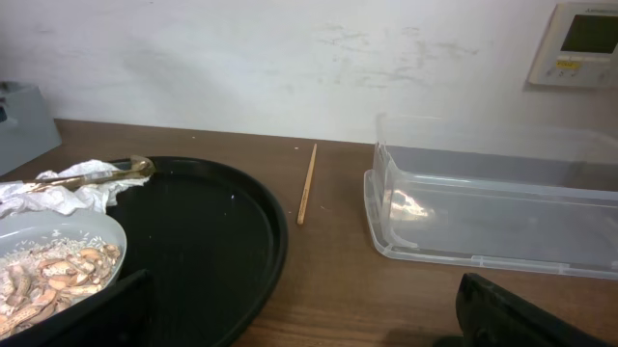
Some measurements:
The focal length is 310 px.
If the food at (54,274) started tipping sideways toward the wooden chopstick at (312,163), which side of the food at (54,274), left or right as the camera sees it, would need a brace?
Right
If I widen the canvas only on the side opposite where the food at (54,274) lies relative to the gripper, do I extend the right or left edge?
Right
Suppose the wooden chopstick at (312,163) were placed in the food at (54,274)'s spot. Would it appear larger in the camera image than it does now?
Yes
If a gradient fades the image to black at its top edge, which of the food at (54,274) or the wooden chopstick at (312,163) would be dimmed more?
The wooden chopstick
